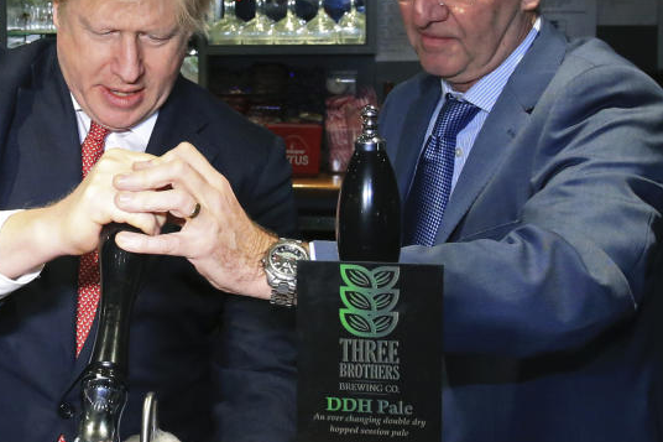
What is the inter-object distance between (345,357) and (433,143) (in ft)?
3.05

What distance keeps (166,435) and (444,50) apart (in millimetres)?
767

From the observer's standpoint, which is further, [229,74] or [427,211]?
[229,74]

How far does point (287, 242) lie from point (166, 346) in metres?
0.55

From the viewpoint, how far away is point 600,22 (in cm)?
562

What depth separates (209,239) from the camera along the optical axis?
133cm

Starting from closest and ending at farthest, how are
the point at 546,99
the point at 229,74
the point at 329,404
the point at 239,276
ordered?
the point at 329,404 < the point at 239,276 < the point at 546,99 < the point at 229,74

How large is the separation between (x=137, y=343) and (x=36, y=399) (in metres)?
0.18

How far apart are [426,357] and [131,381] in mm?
823

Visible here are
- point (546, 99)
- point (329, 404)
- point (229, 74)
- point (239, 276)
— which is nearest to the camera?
point (329, 404)

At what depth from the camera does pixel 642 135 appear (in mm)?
1563

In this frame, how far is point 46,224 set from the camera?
145cm

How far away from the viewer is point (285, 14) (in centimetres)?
534

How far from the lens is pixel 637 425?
169cm

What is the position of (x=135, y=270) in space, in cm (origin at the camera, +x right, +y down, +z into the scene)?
(-22, 6, 132)

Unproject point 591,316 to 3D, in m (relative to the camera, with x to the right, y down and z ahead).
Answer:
(0.30, 0.11, 1.37)

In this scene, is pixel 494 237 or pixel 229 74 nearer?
pixel 494 237

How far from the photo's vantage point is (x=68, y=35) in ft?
5.76

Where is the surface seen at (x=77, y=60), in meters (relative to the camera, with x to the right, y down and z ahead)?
(-0.38, -0.24, 1.75)

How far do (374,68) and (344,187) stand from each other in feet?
14.7

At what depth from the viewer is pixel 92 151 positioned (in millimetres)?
1833

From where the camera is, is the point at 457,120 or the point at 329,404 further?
the point at 457,120

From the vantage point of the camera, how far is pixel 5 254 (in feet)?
4.98
